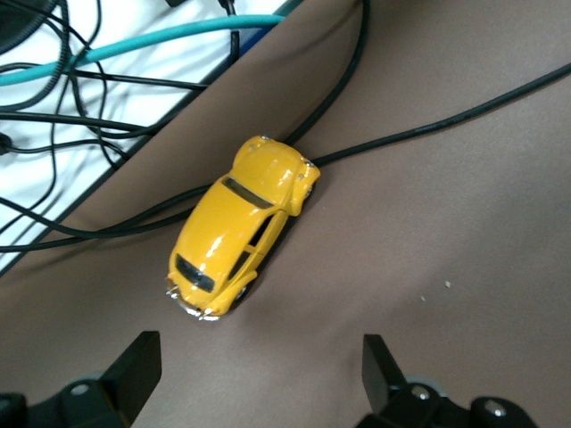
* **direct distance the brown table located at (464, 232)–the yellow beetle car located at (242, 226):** 0.12 meters.
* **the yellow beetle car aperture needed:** 0.05 meters.
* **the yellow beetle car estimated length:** 0.11 meters.
